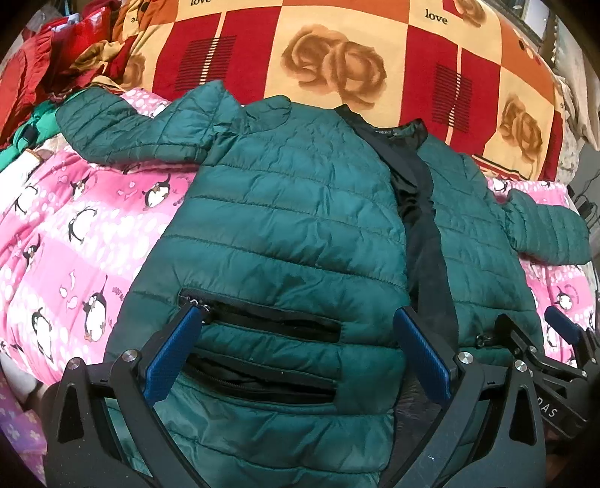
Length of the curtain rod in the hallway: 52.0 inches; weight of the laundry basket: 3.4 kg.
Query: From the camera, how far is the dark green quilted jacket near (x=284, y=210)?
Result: Its depth is about 198 mm.
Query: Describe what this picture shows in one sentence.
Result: A green quilted jacket lies on a pink penguin-print cloth in front of rose-patterned fabric, with black and blue gripper fingers in the foreground.
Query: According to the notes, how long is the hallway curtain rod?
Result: 52.0 inches
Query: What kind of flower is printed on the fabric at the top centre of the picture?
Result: A rose
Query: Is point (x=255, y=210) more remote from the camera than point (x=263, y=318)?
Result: yes
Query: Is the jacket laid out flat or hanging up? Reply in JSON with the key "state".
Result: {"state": "laid out flat"}
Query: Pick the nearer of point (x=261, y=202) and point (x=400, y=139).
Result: I'd say point (x=261, y=202).
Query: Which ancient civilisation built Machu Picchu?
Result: The Inca
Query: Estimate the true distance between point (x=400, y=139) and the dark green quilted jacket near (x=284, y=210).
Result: Just about 269 mm.
